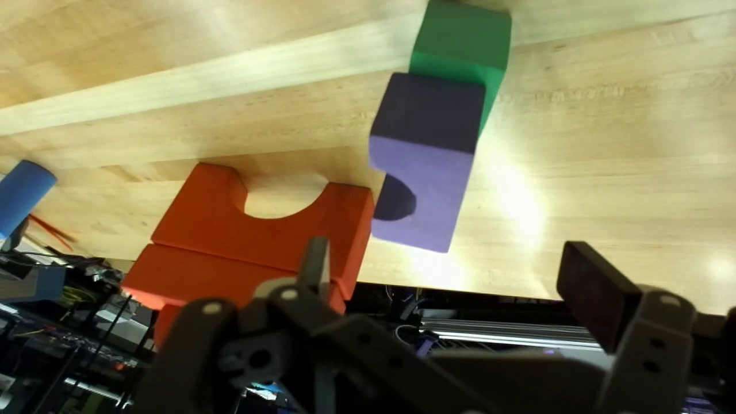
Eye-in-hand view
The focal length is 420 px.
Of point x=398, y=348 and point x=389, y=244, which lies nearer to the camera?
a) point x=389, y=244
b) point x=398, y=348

b

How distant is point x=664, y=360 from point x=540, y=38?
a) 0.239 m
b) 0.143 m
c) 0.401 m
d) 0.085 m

b

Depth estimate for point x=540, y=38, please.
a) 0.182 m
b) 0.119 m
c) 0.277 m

a

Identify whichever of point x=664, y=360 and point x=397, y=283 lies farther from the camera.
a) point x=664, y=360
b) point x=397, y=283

b

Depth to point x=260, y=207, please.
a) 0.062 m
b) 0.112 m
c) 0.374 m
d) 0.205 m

c

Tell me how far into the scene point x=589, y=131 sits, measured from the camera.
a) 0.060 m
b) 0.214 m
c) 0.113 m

b

